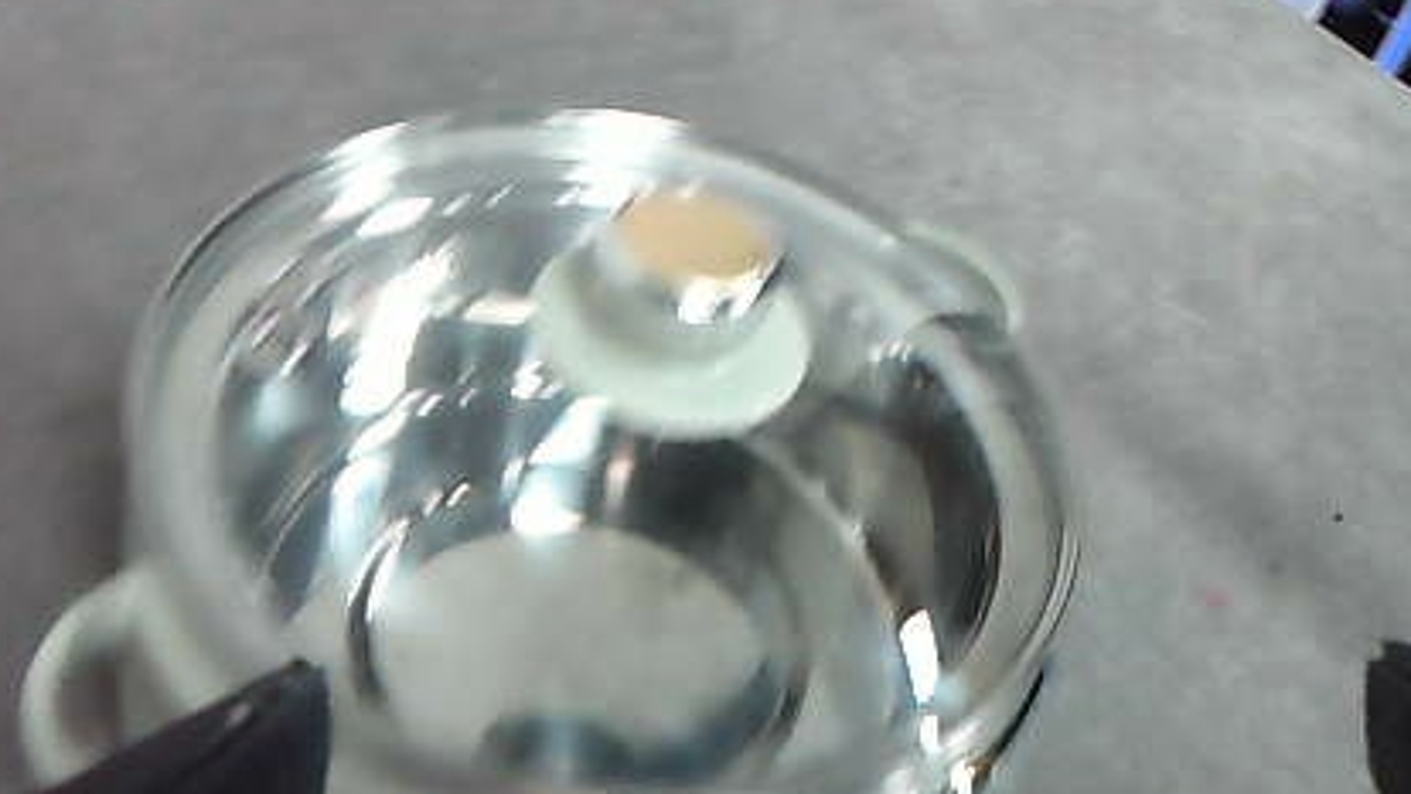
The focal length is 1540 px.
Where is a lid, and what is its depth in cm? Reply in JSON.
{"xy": [533, 567], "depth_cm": 52.1}
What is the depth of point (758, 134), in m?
0.75
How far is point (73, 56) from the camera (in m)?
0.66
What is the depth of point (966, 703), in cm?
37.1
